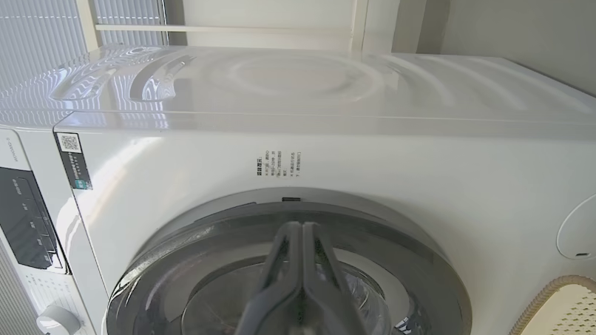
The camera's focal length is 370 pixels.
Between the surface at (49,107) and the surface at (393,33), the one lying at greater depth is the surface at (393,33).
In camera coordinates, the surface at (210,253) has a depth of 37.6 centimeters.
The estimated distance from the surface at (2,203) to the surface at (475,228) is 52.9 centimeters.
